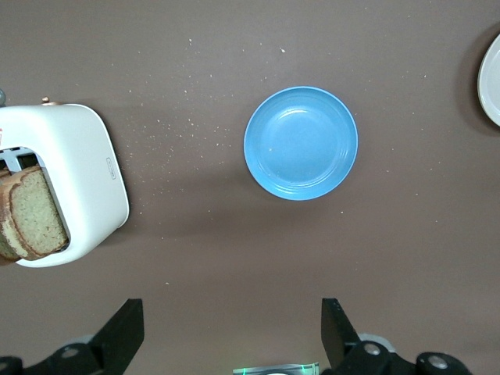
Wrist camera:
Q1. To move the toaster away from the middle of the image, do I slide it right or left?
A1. left

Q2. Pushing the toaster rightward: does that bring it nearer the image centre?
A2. yes

